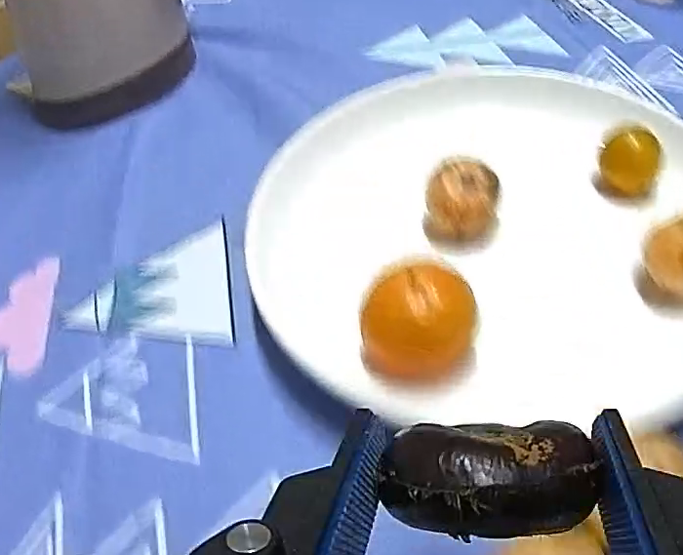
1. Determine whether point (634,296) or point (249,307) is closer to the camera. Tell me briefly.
Looking at point (634,296) and point (249,307), the camera sits closer to point (634,296).
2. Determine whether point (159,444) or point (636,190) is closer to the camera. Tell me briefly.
Looking at point (159,444) and point (636,190), the camera sits closer to point (159,444).
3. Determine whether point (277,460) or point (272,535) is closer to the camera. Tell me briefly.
Looking at point (277,460) and point (272,535), the camera sits closer to point (272,535).
